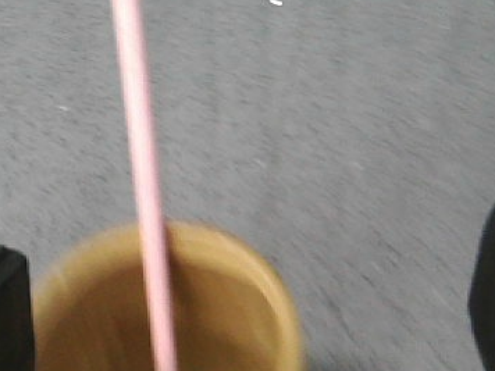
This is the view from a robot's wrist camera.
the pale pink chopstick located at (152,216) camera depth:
7.2 in
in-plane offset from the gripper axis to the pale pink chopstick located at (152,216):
1.0 in left, then 0.8 in down
